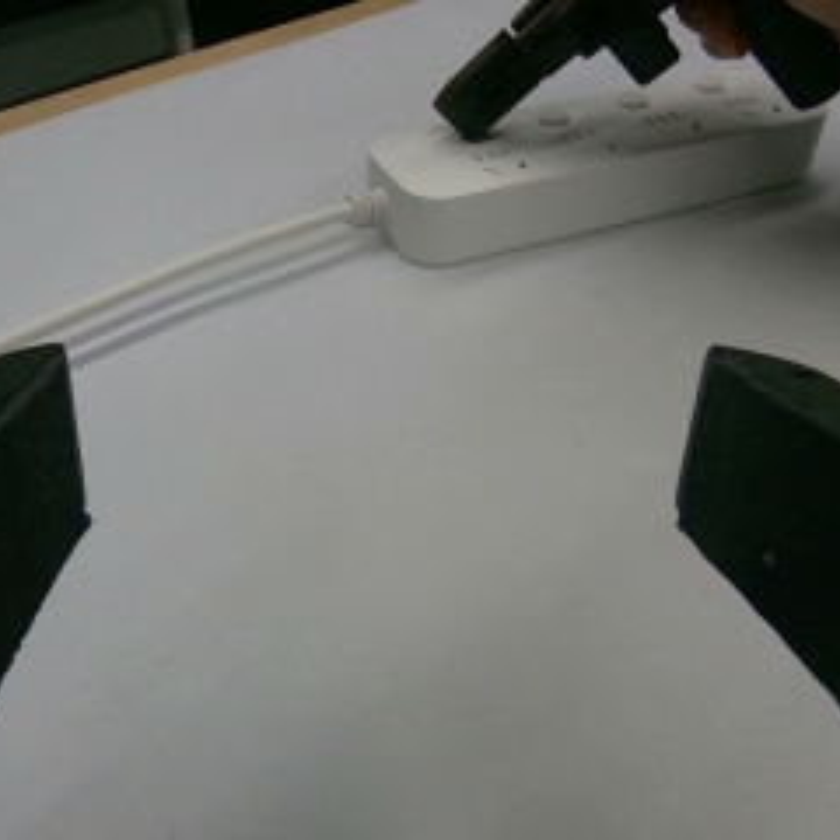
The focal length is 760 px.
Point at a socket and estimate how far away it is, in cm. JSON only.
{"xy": [624, 155], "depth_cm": 31.1}
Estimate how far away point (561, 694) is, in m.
0.175
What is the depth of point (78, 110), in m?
0.486
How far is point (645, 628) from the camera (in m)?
0.186
